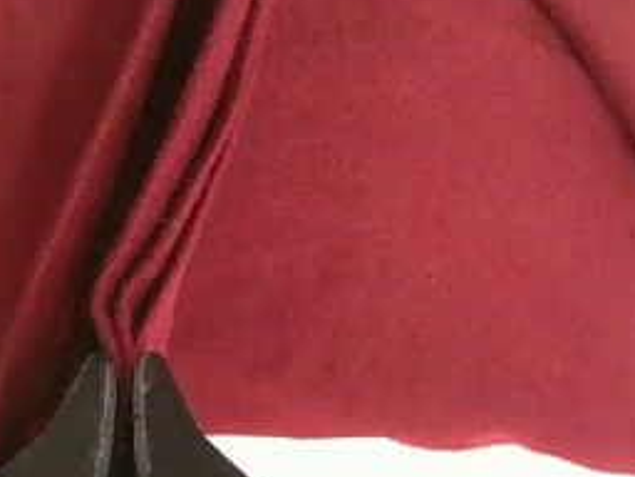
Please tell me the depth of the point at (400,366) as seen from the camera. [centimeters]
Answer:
Around 23.0 centimeters.
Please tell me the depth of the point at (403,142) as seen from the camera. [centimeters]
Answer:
Around 22.8 centimeters.
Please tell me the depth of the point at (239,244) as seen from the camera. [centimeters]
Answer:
Around 21.0 centimeters.
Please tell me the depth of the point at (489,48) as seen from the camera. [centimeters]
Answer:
Around 23.5 centimeters.
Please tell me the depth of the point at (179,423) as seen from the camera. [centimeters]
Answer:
Around 11.1 centimeters.
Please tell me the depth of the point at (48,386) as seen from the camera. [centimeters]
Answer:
Around 17.5 centimeters.
